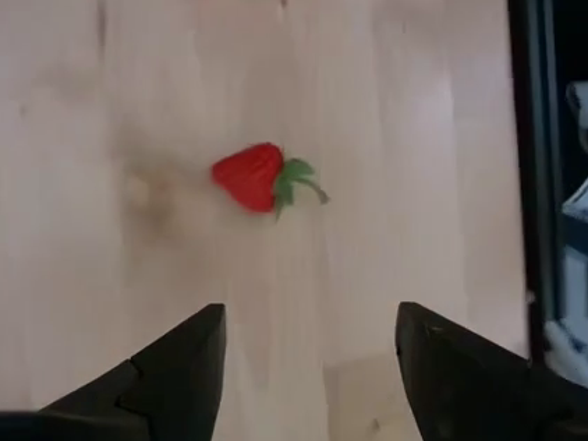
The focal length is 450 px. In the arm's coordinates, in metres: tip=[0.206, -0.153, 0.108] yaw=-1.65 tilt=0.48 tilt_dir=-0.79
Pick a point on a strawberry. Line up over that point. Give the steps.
Strawberry: pixel (254, 176)
Where the gripper would land: (204, 286)
Error right in the image ≈ 0.018 m
Error up in the image ≈ 0.051 m
Image right, in the arm's axes = (cos(yaw), sin(yaw)) = (cos(-1.65), sin(-1.65)) = (-0.079, -0.997)
Image up, in the arm's axes = (-sin(yaw), cos(yaw)) = (0.997, -0.079)
Move = error right × image right + error up × image up = 0.018 × (-0.079, -0.997) + 0.051 × (0.997, -0.079) = (0.049, -0.022) m
New position = tip + move = (0.206, -0.153) + (0.049, -0.022) = (0.255, -0.175) m
Length of the move = √(0.049² + (-0.022)²) = 0.054 m
Already lined up (within 0.02 m)? 0.054 ≥ 0.02, so no
